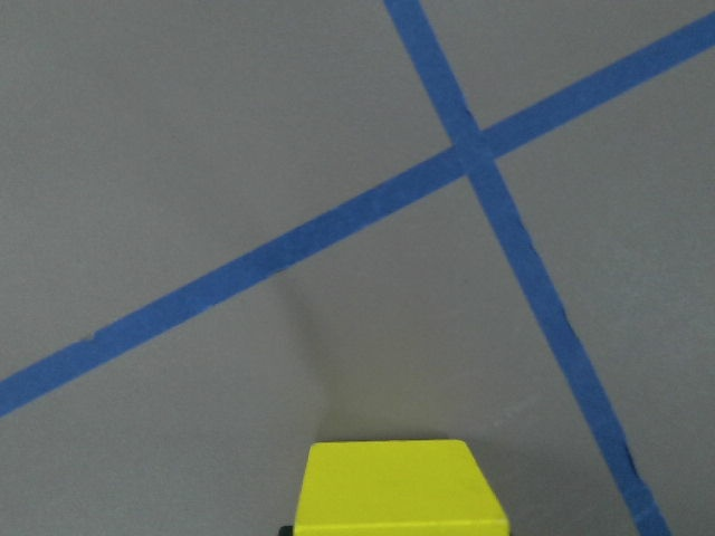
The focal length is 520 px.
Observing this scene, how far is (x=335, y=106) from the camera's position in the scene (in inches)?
6.39

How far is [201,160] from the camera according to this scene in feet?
0.53

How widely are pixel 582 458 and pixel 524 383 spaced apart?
0.03m

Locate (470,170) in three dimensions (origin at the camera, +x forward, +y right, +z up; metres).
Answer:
(0.167, 0.036, 0.032)

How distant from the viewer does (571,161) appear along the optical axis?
0.554 ft

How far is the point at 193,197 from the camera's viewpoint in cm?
16.2

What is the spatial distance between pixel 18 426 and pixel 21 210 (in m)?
0.07

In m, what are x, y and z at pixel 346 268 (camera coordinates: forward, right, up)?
(0.167, -0.003, 0.001)

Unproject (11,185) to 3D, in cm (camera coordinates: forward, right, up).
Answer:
(15.8, -10.5, 2.6)

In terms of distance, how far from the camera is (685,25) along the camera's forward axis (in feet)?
0.55

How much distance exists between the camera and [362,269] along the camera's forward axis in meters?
0.17

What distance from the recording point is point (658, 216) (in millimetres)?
172

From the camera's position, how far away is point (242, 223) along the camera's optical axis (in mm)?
163

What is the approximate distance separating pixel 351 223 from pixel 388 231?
0.48 inches

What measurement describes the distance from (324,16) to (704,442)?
0.632 feet

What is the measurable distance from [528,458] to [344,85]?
0.14 m

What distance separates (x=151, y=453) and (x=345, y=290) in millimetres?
82

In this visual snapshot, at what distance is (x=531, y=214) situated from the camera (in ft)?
0.56
